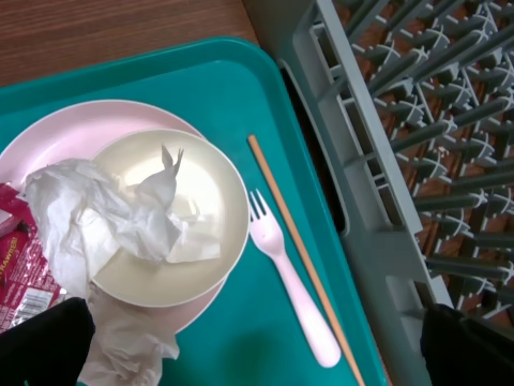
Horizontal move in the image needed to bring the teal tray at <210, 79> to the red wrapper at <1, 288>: left.
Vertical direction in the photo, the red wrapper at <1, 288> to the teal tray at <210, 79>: up.
